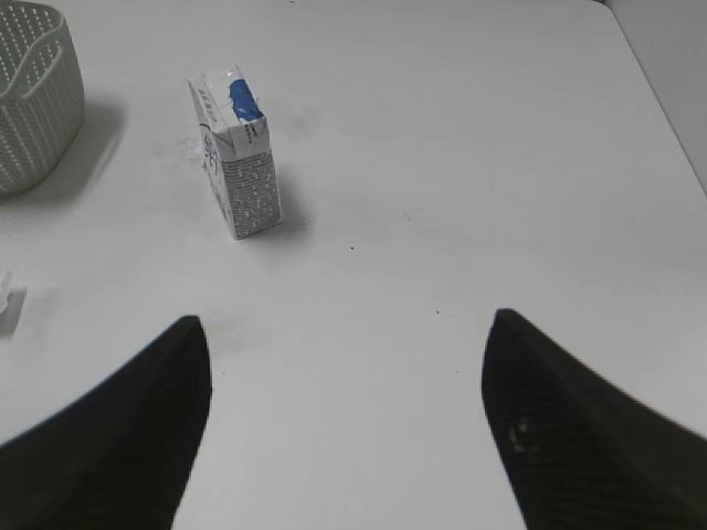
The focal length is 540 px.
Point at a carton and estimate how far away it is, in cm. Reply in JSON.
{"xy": [234, 155], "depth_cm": 33.9}
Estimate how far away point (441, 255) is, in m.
0.40
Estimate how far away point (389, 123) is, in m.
0.49
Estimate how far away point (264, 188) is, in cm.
37.4
